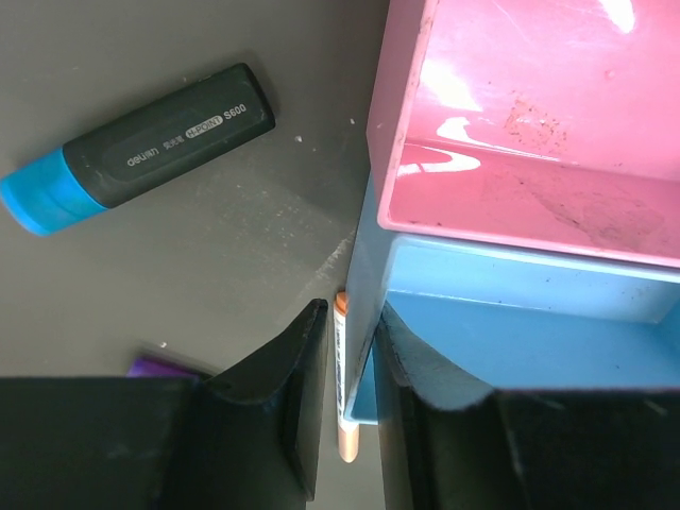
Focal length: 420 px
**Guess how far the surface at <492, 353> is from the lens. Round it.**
7 in

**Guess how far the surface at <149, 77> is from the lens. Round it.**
6 in

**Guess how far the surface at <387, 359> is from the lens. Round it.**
4 in

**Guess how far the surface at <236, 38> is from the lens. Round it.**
6 in

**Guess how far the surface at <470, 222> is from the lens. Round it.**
4 in

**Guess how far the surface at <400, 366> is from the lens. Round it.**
3 in

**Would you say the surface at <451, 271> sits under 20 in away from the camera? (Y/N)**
Y

